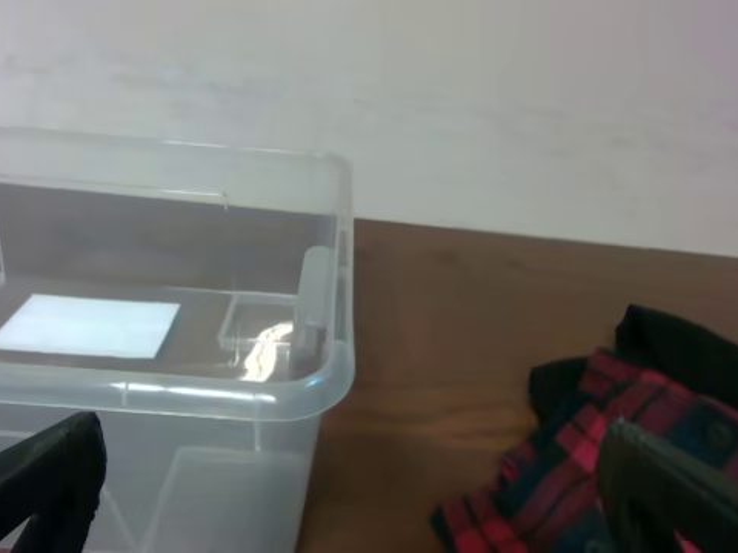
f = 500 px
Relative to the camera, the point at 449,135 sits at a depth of 566mm.
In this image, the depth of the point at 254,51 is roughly 512mm.
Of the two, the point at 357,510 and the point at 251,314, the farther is the point at 251,314.
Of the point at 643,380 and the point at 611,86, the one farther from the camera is the point at 611,86.
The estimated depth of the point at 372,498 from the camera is 282mm.
